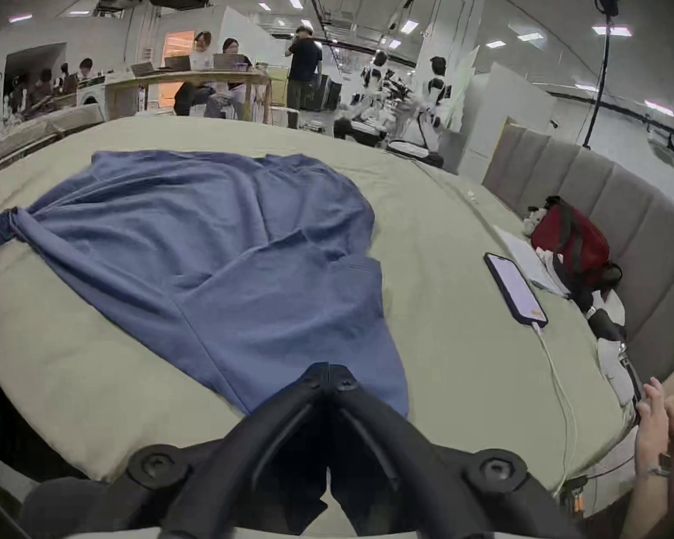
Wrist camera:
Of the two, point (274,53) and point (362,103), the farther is point (274,53).
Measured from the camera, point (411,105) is 2.5 m away.
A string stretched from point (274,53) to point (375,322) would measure 9.0 m.
